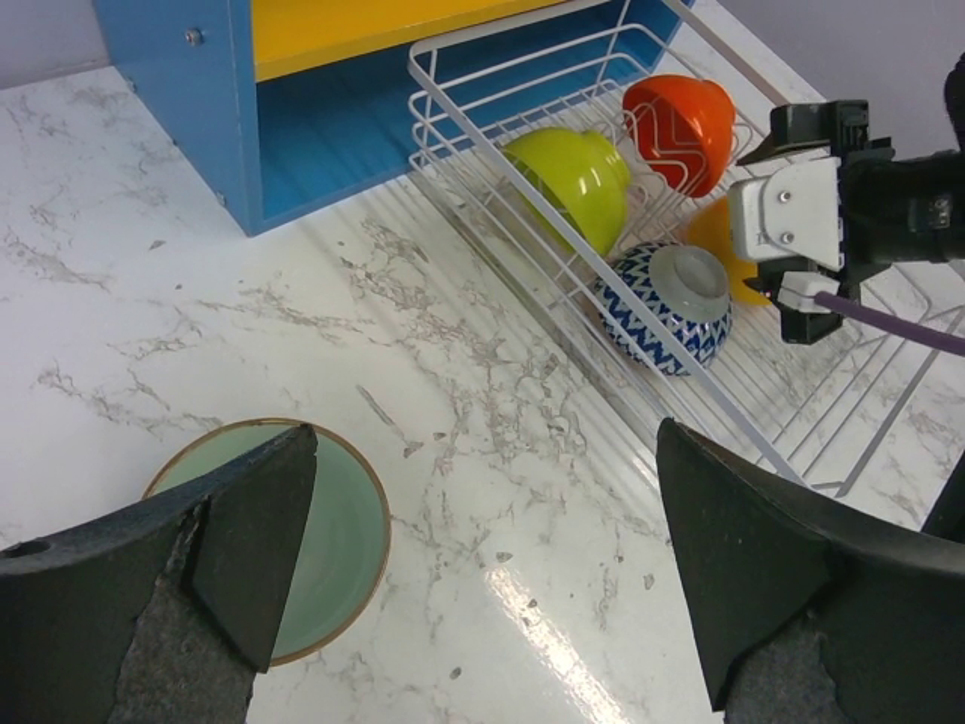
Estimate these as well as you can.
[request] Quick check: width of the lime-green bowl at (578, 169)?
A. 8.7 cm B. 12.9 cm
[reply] A
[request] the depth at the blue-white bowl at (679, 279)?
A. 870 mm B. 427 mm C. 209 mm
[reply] B
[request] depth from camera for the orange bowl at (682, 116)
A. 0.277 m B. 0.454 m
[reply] B
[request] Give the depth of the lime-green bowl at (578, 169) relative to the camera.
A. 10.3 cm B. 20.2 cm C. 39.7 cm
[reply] C
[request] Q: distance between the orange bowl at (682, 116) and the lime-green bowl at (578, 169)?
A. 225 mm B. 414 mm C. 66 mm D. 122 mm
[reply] D
